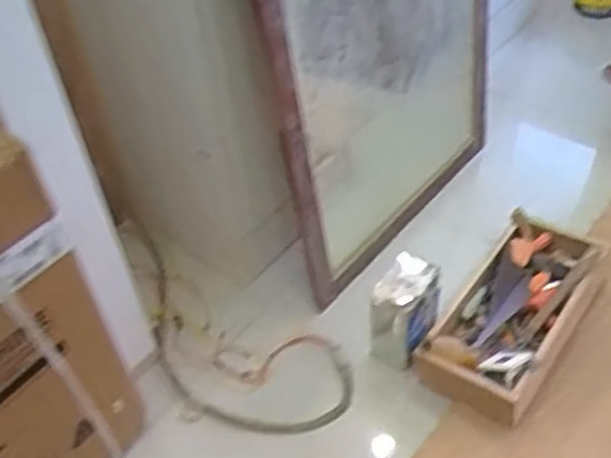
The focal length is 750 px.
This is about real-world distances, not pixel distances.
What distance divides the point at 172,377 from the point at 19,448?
1.477ft

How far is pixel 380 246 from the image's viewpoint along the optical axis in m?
2.02

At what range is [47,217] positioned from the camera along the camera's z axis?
117.6 centimetres

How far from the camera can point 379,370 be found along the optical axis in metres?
1.74

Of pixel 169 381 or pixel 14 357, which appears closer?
pixel 14 357

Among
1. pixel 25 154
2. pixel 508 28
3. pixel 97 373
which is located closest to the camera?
pixel 25 154

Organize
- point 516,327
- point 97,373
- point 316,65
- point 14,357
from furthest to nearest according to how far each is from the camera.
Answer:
point 516,327, point 316,65, point 97,373, point 14,357

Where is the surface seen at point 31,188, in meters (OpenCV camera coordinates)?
(-0.416, -0.061, 1.147)

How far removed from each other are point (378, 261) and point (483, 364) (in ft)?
1.46

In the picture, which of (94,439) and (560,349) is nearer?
(94,439)

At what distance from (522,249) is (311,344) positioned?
0.59 m

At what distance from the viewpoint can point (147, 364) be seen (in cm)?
174.6

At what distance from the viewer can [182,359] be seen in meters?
1.74

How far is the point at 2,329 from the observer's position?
119.9cm

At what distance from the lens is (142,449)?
164.0 cm

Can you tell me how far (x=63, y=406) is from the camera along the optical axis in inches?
54.60

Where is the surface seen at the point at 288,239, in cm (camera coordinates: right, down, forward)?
(-4.4, 2.6, 193.5)

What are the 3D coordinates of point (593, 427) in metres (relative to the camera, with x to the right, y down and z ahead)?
(0.606, 0.418, 1.579)

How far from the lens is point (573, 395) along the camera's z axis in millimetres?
1666

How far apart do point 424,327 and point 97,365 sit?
2.379 feet

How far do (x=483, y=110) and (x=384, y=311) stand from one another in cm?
86.1

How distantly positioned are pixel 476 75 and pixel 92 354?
1.39m

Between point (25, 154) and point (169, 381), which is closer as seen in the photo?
point (25, 154)
